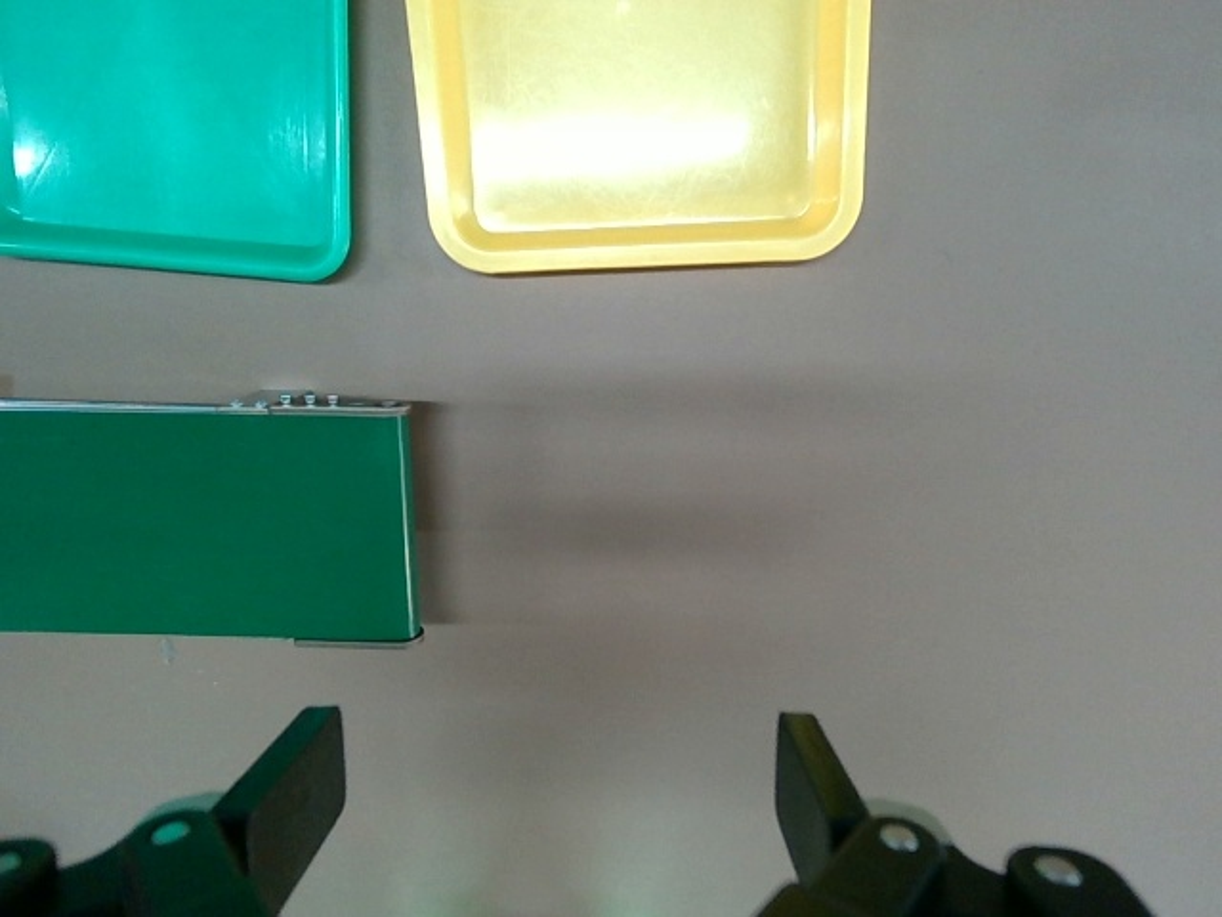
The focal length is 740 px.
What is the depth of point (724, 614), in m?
0.547
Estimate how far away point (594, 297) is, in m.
0.489
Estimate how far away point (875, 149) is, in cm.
46.2
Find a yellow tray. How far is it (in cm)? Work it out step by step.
Location: (600, 132)
Edge pixels: (422, 136), (863, 136)
Size in pixels = 863 - 422 = 441 px
True size ≈ 26.3 cm
Depth = focal length · true size / size in pixels = 740 · 26.3 / 441 = 44.1 cm
